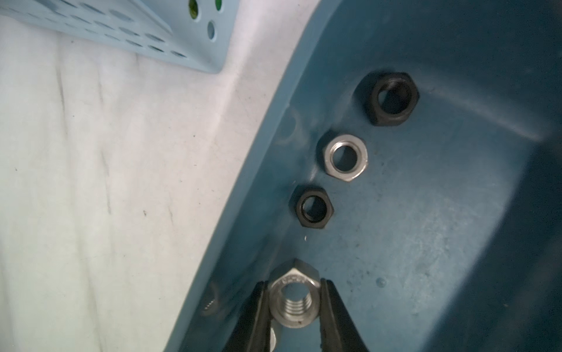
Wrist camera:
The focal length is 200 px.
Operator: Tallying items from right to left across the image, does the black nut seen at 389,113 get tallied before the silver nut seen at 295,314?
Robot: yes
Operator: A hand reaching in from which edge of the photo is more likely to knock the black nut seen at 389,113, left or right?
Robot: right
